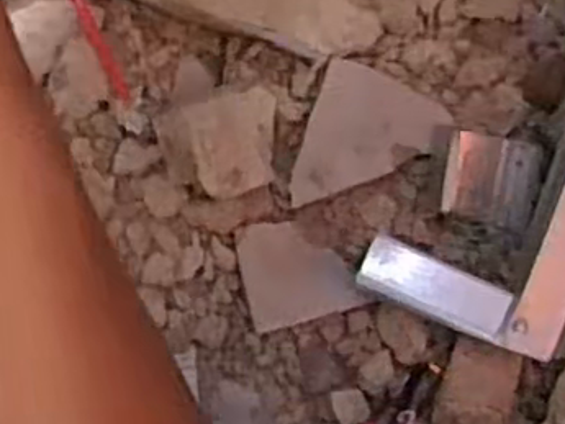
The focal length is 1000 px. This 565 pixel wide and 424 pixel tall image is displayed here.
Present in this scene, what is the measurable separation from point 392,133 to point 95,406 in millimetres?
440

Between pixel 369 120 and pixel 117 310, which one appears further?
pixel 369 120

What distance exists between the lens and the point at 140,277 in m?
0.752

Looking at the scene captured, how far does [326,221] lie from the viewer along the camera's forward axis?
0.766 m

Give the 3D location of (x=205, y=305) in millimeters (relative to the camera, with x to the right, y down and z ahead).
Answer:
(-57, 70, 746)

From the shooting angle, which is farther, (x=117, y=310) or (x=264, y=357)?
(x=264, y=357)

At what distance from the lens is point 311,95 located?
2.450 ft

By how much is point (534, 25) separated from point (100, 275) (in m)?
0.516

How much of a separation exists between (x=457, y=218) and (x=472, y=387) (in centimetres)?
12.9

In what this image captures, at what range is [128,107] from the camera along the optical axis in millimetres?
740

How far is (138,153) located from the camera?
0.743 m

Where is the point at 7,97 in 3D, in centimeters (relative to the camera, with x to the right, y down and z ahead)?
(-8.5, -3.6, 32.0)

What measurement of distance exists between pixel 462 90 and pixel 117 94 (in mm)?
260

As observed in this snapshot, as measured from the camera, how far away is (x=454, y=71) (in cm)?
76.5

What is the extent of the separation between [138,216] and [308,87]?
0.522 feet

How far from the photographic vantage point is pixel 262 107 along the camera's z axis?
0.712 metres

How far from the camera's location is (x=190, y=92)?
2.479ft

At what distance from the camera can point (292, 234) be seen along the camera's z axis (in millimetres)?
756

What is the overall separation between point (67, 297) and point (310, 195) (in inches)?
16.17

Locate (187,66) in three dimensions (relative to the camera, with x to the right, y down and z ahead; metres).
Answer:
(-0.070, -0.108, 0.756)
